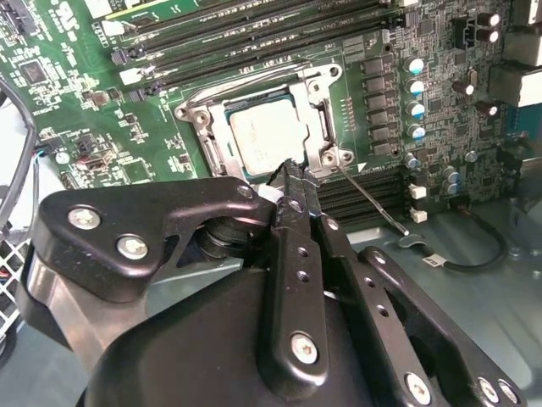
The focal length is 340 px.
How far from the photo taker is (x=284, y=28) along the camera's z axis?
7.14 inches

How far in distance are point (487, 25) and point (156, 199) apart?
0.193 meters

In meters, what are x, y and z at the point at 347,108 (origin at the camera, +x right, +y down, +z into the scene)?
(0.048, -0.058, 0.206)

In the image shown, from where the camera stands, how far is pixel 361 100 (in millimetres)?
204

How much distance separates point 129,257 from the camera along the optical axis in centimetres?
6.7

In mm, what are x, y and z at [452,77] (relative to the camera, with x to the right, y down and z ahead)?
(109, -74, 198)

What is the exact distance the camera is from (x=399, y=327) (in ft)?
0.261

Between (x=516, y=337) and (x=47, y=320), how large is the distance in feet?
0.646

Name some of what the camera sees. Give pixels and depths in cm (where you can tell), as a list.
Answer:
- cpu cover (326, 111): 20.5 cm
- thin wire locking lever (373, 202)

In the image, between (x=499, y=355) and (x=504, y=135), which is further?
(x=504, y=135)

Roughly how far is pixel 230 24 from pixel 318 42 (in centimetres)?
4.9

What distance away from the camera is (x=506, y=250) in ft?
0.661

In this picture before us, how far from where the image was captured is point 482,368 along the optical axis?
0.276ft

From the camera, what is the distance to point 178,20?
0.177 meters

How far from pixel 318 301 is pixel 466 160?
20.0cm

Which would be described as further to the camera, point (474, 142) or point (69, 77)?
point (474, 142)

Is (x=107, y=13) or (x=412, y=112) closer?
(x=107, y=13)

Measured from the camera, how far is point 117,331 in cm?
6.3
